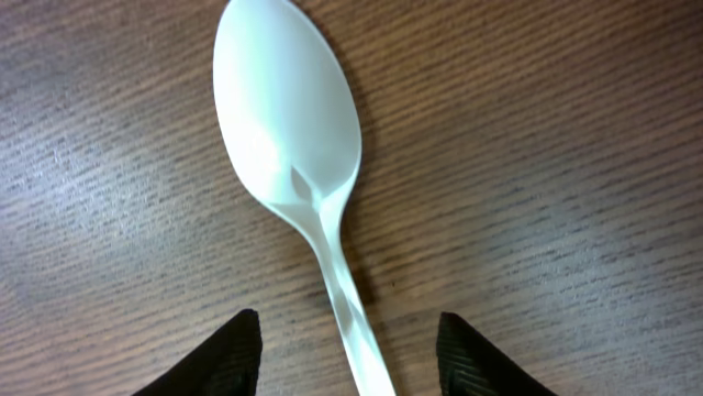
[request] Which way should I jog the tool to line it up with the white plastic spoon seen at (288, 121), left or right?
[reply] Left
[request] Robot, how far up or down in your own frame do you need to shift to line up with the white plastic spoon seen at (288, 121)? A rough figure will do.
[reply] 50 mm up
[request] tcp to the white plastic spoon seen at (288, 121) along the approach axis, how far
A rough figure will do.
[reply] Roughly 22 mm
